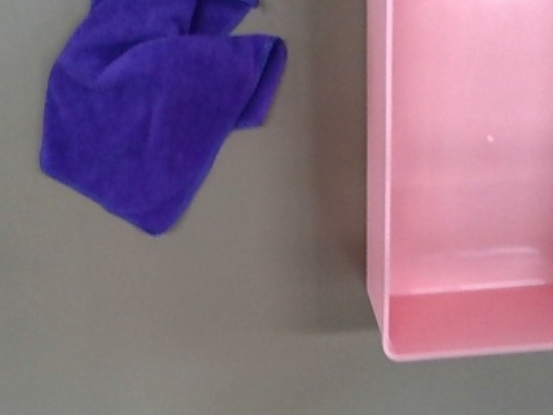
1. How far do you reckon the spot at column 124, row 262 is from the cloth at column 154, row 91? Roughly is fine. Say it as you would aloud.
seventeen centimetres
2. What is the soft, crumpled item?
It is a folded piece of cloth, like a small towel.
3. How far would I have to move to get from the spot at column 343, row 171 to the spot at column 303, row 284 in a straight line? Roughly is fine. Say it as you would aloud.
twelve centimetres
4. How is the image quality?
Slightly soft and grainy, with dim lighting.
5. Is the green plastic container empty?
The plastic container is pink, not green, and the part in view looks empty.
